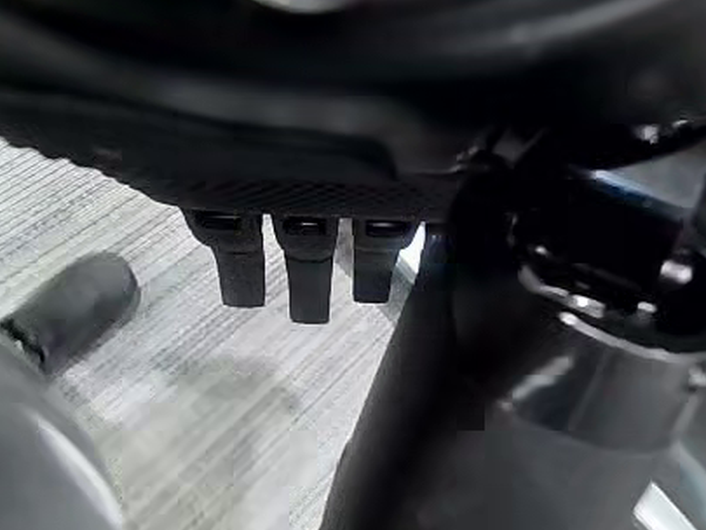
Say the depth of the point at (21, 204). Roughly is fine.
I'd estimate 58 centimetres.
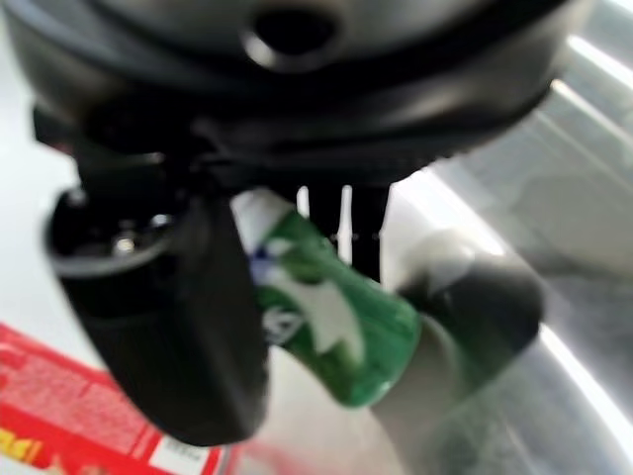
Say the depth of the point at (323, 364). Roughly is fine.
I'd estimate 9 centimetres.
